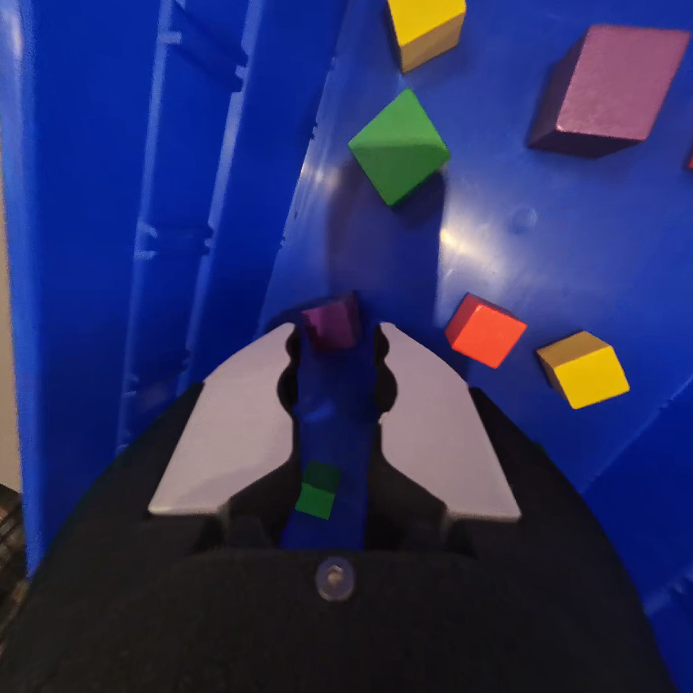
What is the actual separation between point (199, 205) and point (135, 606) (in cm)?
9.4

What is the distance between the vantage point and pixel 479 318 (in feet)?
0.412

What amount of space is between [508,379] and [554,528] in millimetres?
102

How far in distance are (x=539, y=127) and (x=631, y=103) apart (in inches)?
0.96

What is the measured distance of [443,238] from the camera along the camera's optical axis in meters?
0.139

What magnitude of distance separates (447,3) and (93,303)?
0.426ft

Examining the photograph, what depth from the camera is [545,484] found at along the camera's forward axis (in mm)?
69

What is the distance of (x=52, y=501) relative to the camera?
9.4 cm

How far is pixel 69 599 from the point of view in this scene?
48mm

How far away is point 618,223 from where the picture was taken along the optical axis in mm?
126

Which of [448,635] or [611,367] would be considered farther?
[611,367]

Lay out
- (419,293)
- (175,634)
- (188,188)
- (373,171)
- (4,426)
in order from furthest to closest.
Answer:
(4,426) → (419,293) → (373,171) → (188,188) → (175,634)

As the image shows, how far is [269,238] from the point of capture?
13.9cm

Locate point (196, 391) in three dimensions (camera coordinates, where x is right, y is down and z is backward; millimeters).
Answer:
(-41, 12, -89)

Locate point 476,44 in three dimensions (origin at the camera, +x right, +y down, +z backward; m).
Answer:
(0.045, -0.105, -0.117)

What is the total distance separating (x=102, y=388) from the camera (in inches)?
3.62

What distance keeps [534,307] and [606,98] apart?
0.071 meters

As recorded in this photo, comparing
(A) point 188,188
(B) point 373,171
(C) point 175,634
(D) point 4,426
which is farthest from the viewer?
(D) point 4,426

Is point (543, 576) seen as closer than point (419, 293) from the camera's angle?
Yes

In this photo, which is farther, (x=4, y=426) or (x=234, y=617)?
(x=4, y=426)

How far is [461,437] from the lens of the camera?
0.258 ft

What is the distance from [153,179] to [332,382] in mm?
118

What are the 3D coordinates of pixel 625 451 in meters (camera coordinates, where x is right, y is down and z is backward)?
(0.127, 0.048, -0.152)
